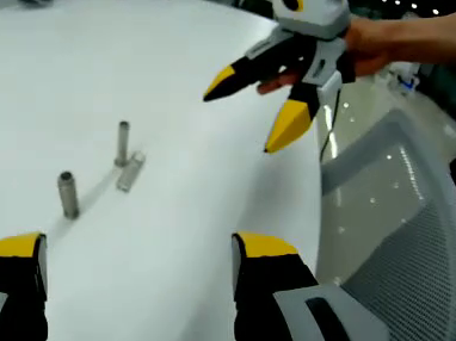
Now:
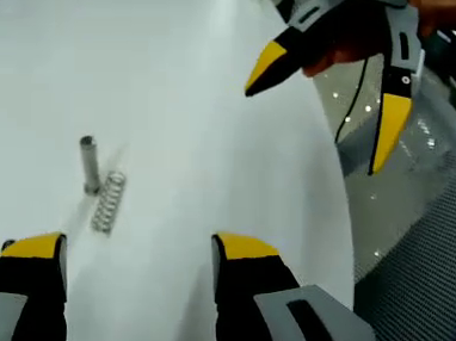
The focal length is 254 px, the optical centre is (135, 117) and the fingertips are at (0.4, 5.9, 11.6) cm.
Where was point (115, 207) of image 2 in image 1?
[133, 177]
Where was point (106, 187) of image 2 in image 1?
[129, 163]
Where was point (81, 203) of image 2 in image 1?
[110, 172]
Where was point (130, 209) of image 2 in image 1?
[146, 181]
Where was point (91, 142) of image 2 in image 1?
[127, 126]
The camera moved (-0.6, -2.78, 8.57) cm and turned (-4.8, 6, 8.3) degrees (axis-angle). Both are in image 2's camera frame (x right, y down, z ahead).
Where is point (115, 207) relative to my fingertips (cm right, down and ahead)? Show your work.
Match in image 1: (133, 177)
Lens distortion: too large to triangulate
Depth: about 19.3 cm
Right of the camera: about -1.6 cm
Down from the camera: about 7.1 cm
From the fingertips = (right, down, depth) - fingertips = (-1.6, 7.1, 19.3) - (0.4, 5.9, 11.6) = (-2.0, 1.2, 7.7) cm
Between the fingers? no
